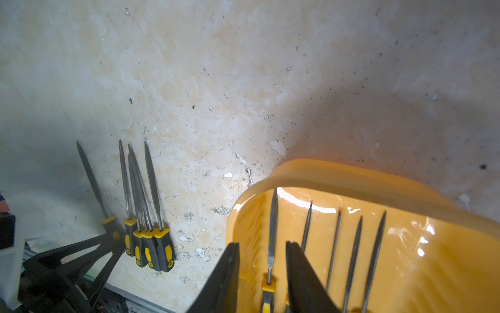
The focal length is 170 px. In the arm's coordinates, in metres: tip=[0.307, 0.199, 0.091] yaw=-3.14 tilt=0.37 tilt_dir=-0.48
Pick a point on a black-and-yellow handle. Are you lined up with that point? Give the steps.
Black-and-yellow handle: pixel (164, 241)
Going straight down, the gripper lands at: (286, 183)
Error right in the picture ≈ -0.161 m
Error up in the picture ≈ -0.104 m
Picture right, in the arm's axes = (cos(yaw), sin(yaw)) = (cos(-3.14), sin(-3.14)) = (-1.000, -0.002)
Picture up, in the arm's axes = (-sin(yaw), cos(yaw)) = (0.002, -1.000)
Move = error right · picture right + error up · picture up = -0.161 · (-1.000, -0.002) + (-0.104) · (0.002, -1.000) = (0.161, 0.104) m
Goal = tip + move = (0.307, 0.199) + (0.161, 0.104) = (0.468, 0.303) m
Length of the move = √(0.161² + 0.104²) = 0.192 m
Lined up (within 0.02 m)? 0.192 ≥ 0.02, so no
